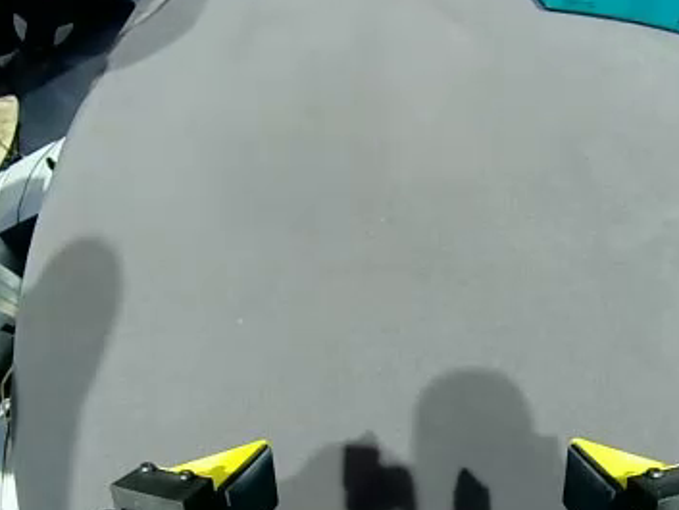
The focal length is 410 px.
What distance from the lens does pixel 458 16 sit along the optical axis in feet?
1.358

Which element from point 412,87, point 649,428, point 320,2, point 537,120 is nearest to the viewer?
point 649,428

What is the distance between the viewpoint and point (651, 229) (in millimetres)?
257

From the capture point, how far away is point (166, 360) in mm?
265

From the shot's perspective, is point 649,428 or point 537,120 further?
point 537,120

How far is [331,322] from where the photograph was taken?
0.261 metres

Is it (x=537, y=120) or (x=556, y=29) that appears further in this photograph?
(x=556, y=29)

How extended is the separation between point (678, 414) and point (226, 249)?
1.144ft

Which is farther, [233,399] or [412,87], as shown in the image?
[412,87]

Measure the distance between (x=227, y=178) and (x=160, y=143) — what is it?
105 mm

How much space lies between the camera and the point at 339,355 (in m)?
0.250

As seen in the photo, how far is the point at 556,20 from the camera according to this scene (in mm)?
404

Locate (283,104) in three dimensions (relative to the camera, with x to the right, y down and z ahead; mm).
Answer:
(-56, -141, 365)

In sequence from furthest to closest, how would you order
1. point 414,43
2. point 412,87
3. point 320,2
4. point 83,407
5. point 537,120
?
point 320,2 > point 414,43 > point 412,87 > point 537,120 > point 83,407

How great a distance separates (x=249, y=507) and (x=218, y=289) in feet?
0.695

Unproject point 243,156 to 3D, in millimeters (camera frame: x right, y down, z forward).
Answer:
(-85, -85, 340)

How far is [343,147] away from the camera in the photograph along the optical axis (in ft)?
1.078

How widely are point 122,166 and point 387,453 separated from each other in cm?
35.5

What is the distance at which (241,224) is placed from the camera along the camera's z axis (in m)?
0.307

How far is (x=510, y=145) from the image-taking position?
30.9 cm

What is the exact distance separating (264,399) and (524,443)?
0.536 feet

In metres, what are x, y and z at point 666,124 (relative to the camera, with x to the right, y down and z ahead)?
(0.327, -0.152, 0.308)

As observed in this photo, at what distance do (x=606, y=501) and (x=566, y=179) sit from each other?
0.277 meters
